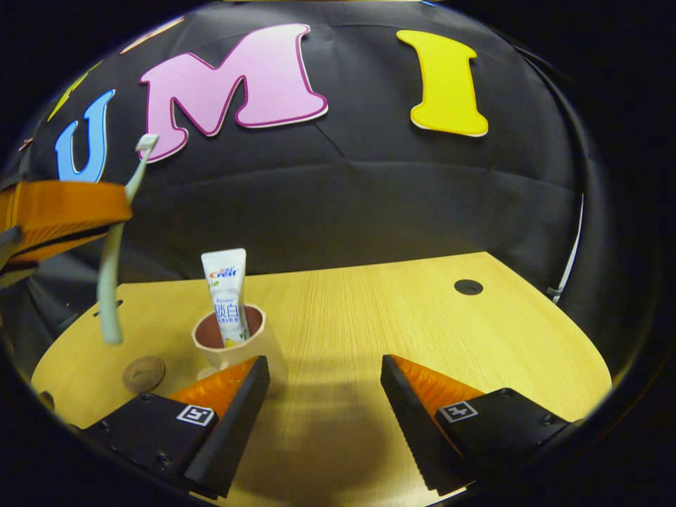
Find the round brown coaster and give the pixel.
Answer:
(144, 373)

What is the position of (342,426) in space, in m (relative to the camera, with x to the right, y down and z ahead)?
(0.008, 0.178, 0.149)

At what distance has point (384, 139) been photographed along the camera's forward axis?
0.330 metres

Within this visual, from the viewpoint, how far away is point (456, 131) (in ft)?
1.046

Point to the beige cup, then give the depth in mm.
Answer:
(238, 351), 156 mm

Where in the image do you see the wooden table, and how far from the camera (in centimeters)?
[404, 331], 27.1 centimeters

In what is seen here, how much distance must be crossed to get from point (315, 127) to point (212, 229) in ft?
0.964

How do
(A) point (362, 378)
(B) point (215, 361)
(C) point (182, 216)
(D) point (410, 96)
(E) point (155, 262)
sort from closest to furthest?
(B) point (215, 361)
(A) point (362, 378)
(D) point (410, 96)
(C) point (182, 216)
(E) point (155, 262)

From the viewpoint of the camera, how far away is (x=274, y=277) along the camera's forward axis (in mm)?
468

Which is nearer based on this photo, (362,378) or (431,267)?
(362,378)

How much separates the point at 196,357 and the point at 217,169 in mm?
344

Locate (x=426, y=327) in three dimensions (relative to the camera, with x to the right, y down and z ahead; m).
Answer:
(0.119, 0.110, 0.269)

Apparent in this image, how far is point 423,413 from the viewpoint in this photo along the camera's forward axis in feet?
0.227

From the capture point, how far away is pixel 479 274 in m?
0.373

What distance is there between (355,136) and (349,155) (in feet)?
0.129

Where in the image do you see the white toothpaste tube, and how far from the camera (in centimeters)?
(227, 292), 19.3 centimeters

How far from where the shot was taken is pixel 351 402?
17.7 centimetres

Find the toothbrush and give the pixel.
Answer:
[113,282]

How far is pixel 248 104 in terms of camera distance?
0.267m

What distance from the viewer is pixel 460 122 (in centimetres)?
30.6

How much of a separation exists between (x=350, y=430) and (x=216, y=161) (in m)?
0.455

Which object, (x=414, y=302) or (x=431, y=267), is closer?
(x=414, y=302)
